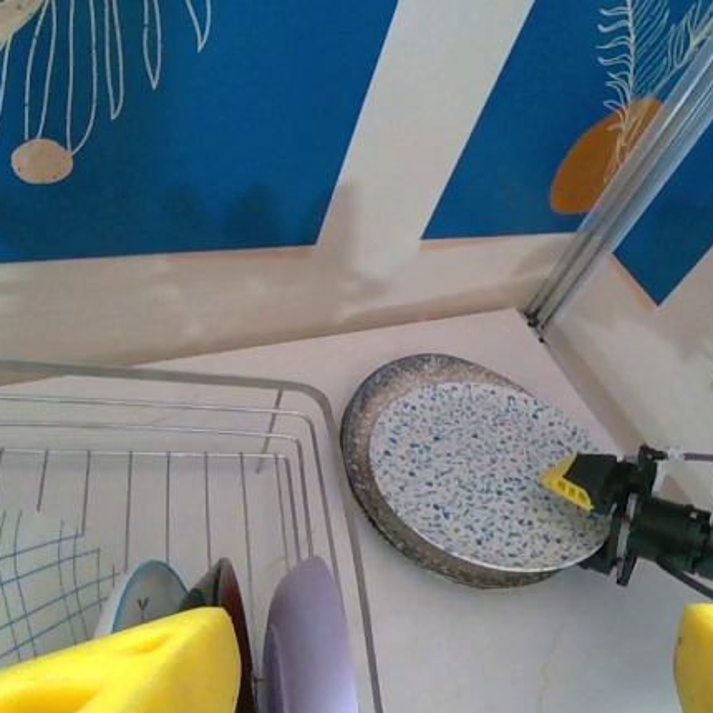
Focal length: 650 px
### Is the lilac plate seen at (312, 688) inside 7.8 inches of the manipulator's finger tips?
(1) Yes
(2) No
(2)

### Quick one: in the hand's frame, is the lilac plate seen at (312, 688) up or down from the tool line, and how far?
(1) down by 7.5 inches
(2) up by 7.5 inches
(1)

